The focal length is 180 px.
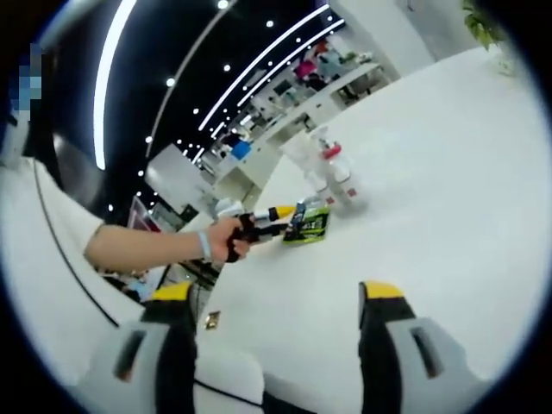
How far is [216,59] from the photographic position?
268.3cm

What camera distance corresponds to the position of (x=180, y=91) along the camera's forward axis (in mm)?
2818

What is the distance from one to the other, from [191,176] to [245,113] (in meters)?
2.58

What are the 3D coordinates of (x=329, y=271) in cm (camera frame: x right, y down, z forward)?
(9.0, 11.3, 28.6)

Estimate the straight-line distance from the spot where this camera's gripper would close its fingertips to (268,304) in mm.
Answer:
250

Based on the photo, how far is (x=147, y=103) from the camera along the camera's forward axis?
7.191 ft

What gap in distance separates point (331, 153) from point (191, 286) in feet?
0.96

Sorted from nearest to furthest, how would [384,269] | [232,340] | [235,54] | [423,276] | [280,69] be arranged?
[423,276], [384,269], [232,340], [235,54], [280,69]

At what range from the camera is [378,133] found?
1.539ft

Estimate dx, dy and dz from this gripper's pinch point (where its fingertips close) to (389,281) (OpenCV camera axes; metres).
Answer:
(0.138, 0.047, 0.064)

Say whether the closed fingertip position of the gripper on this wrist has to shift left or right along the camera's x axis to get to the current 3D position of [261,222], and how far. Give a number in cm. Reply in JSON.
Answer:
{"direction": "left", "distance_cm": 4.6}

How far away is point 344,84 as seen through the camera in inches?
74.94

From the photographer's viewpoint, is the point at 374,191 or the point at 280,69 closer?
the point at 374,191

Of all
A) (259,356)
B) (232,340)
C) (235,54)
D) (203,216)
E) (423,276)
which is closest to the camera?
(423,276)

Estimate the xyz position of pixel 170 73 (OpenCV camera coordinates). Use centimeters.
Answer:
(-180.6, -222.6, 202.8)

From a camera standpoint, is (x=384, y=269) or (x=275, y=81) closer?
(x=384, y=269)

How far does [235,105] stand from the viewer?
5.01m

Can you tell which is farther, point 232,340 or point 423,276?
point 232,340

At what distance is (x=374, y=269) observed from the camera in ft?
0.73

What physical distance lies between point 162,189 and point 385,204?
495.1 centimetres

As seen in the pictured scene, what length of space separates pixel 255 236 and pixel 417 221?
0.32 m

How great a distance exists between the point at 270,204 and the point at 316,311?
0.49 metres

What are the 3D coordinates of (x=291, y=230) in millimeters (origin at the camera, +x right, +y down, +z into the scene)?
(37, 63, 449)

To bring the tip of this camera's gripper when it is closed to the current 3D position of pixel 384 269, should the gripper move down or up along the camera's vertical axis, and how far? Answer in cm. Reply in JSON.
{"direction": "down", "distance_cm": 3.5}

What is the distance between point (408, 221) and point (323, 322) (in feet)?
0.66

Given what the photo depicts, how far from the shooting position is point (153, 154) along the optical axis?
12.894 feet

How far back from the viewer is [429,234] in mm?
183
